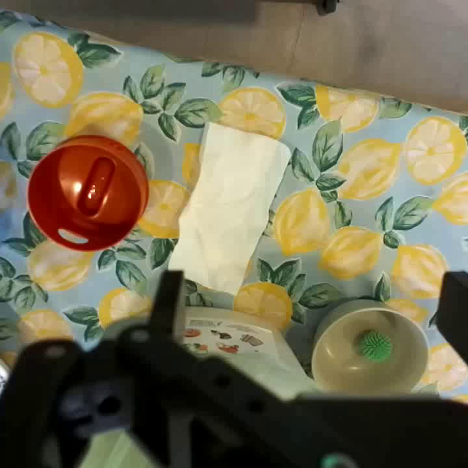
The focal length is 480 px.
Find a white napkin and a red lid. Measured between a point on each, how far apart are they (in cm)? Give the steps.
White napkin: pixel (225, 216), depth ≈ 56.5 cm
Red lid: pixel (89, 184), depth ≈ 55.2 cm
Gap in the image plane ≈ 16.2 cm
Depth gap = 56.5 - 55.2 = 1.3 cm
Straight-line distance = √(gap in the image plane² + depth gap²) = √(16.2² + 1.3²) = 16.3 cm
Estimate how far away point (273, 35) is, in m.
1.235
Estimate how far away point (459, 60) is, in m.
1.259
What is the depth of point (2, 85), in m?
0.527
